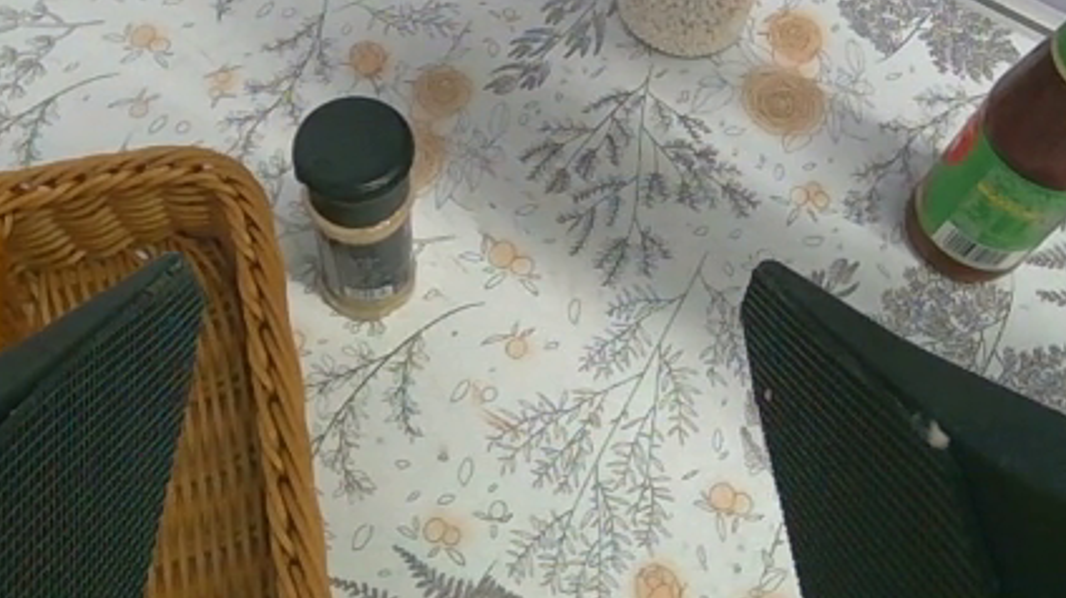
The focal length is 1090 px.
1. For a 0.017 m opening, is the black-lidded jar narrow enough? Write 1 for yes and 0 for no.
0
2. Report the depth value at the black-lidded jar. Use m.
0.363 m from the camera.
